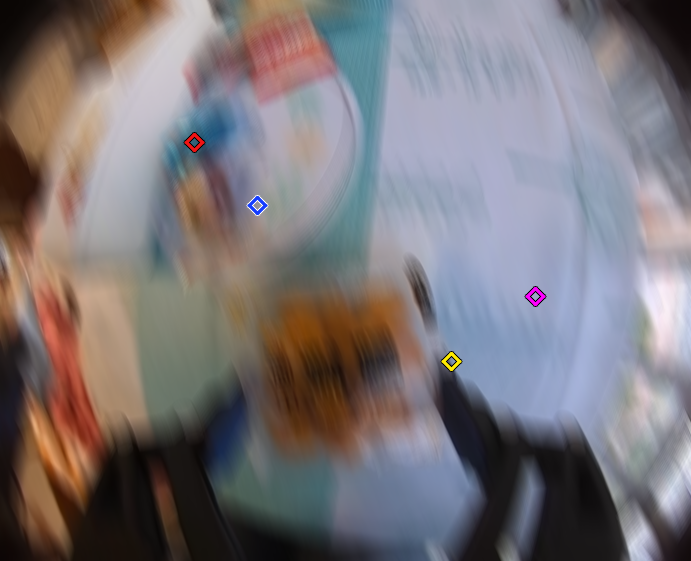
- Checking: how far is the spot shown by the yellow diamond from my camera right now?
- The depth is 6.2 inches.
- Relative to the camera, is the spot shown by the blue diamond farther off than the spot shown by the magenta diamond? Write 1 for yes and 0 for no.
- 1
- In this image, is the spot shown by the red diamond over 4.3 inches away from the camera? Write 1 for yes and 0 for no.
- 1
